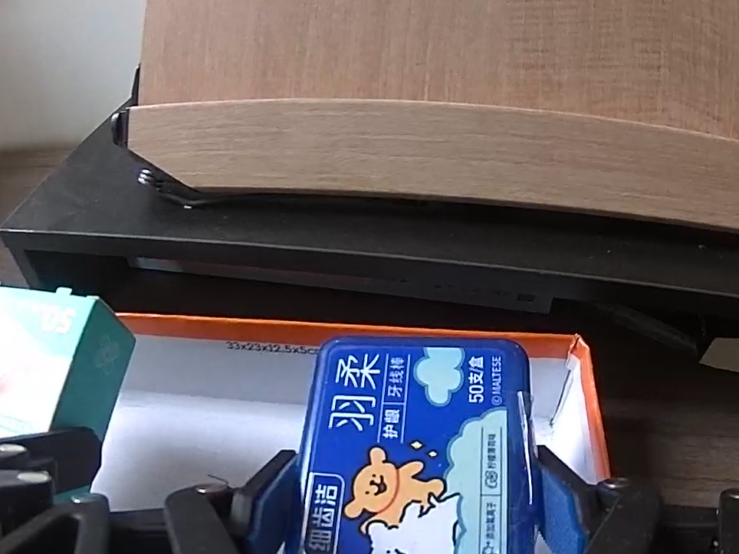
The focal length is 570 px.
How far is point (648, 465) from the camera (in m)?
0.220
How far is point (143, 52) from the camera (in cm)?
20.9
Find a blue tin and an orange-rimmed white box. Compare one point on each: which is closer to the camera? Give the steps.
Blue tin: pixel (415, 475), depth ≈ 12.0 cm
Orange-rimmed white box: pixel (211, 399), depth ≈ 23.6 cm
Depths: 12.0 < 23.6
Closer: blue tin
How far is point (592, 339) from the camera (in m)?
0.269
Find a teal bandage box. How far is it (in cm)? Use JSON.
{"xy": [28, 361], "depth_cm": 15.3}
